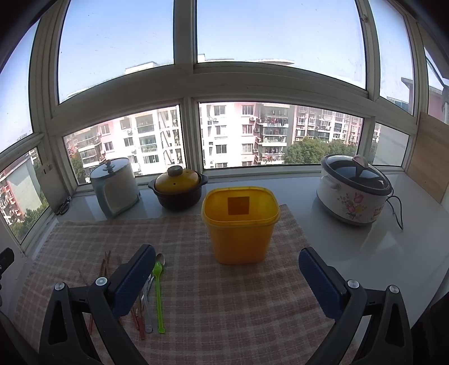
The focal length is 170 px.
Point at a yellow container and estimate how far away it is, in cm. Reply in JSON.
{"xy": [240, 224], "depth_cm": 28.3}
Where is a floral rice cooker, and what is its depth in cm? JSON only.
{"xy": [353, 191], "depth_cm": 37.8}
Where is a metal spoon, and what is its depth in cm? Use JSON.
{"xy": [160, 258], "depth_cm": 37.1}
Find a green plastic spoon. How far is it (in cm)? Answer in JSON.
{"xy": [159, 292], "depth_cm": 30.4}
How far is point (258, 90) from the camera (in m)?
0.506
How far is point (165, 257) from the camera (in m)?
0.384
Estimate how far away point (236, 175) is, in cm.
71.5
